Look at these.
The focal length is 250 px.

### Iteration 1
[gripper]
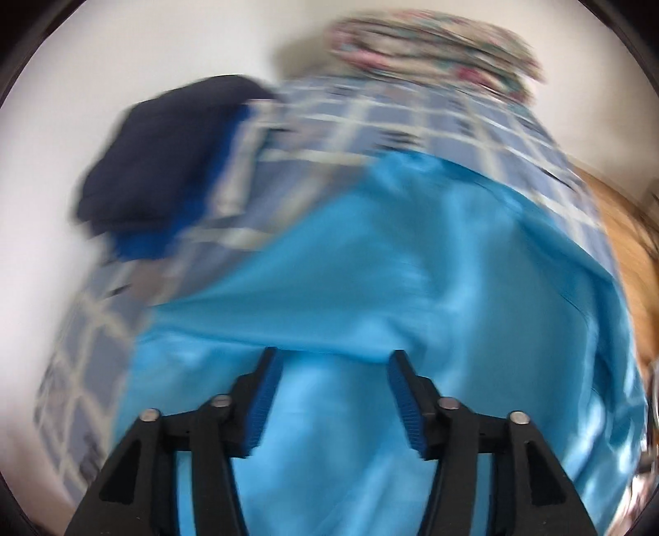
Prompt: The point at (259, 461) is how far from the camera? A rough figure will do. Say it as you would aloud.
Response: Seven inches

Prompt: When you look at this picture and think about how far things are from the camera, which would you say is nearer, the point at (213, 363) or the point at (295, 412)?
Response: The point at (295, 412)

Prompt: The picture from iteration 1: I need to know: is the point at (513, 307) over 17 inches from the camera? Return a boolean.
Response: False

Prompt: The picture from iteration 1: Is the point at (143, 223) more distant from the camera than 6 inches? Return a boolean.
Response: True


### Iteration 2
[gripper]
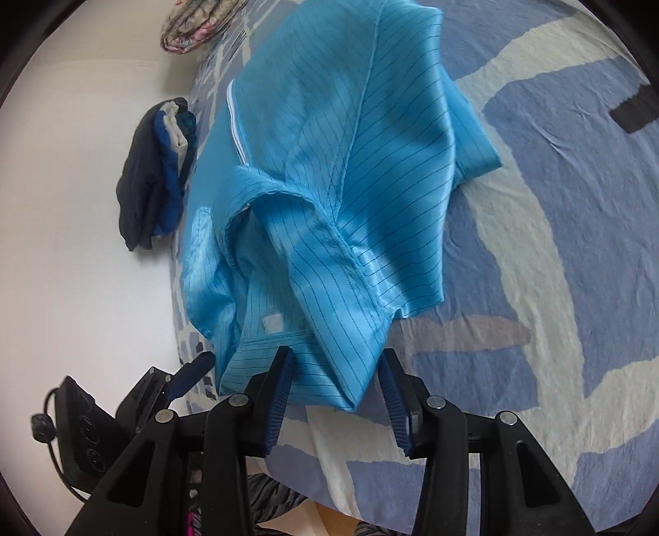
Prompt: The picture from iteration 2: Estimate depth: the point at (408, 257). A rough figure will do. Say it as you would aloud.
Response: Four inches

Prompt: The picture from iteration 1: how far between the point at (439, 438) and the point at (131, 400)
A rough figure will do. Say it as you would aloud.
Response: Thirteen inches

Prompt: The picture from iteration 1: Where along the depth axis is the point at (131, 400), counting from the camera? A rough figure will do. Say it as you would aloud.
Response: Nine inches

